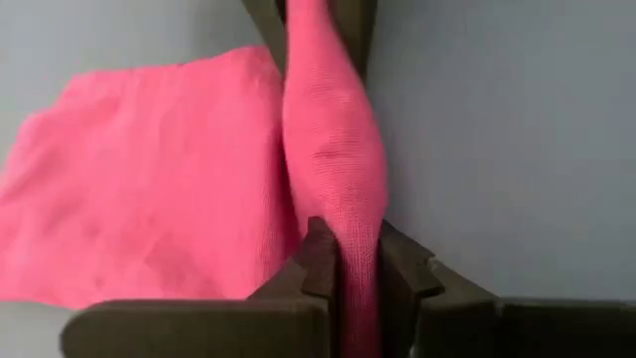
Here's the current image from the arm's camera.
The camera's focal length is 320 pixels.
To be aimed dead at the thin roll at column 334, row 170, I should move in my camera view up.
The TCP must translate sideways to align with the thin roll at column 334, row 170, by 0.006 m left.
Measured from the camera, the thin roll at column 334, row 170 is 0.097 m away.
